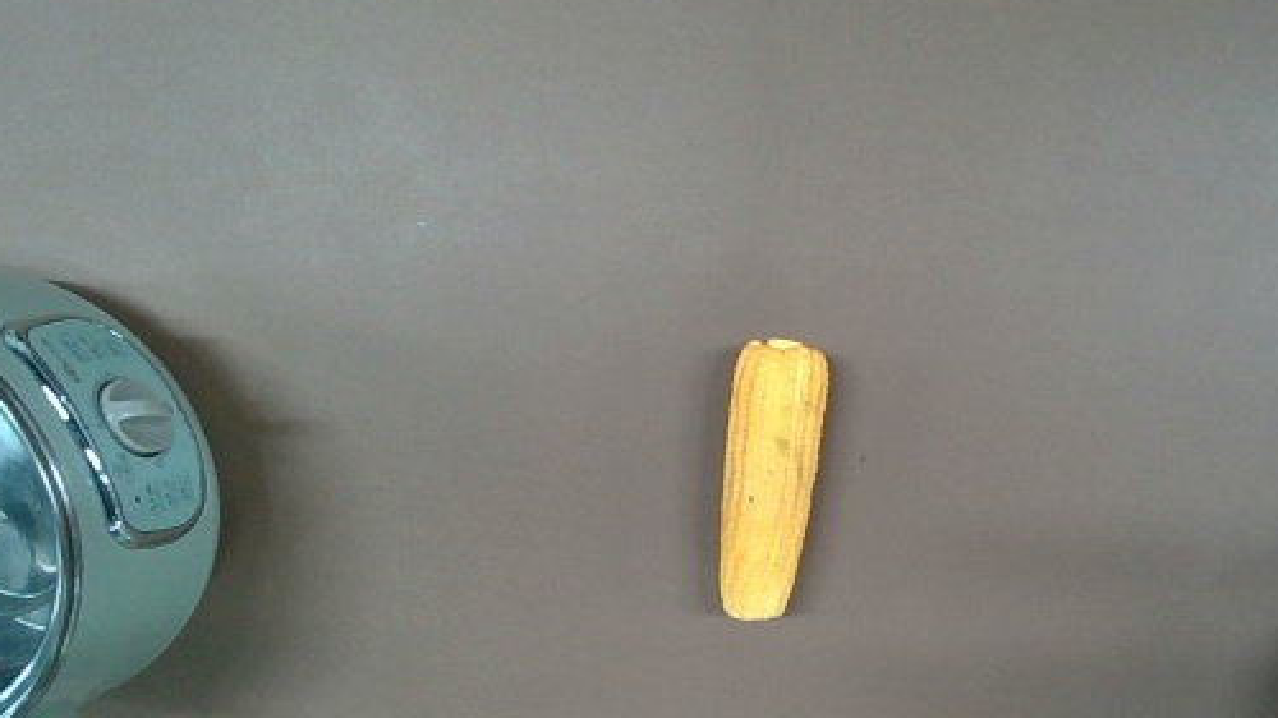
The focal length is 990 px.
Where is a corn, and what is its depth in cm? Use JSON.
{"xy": [778, 392], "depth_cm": 52.1}
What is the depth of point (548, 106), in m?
0.535
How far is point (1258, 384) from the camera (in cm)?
55.7
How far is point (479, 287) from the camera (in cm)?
55.3
